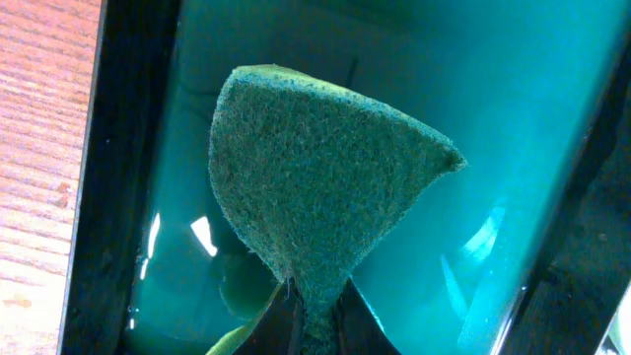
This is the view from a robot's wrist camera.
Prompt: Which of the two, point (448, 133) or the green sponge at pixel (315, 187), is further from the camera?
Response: Point (448, 133) is the more distant one.

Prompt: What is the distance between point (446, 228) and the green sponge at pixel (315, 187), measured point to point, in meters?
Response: Roughly 0.091 meters in a straight line.

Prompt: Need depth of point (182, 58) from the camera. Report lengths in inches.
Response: I'd say 4.6 inches.

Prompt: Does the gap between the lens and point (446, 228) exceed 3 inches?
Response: yes

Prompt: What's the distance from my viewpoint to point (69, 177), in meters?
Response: Close to 0.123 meters.

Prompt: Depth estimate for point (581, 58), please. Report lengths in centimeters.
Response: Roughly 13.7 centimeters from the viewpoint.

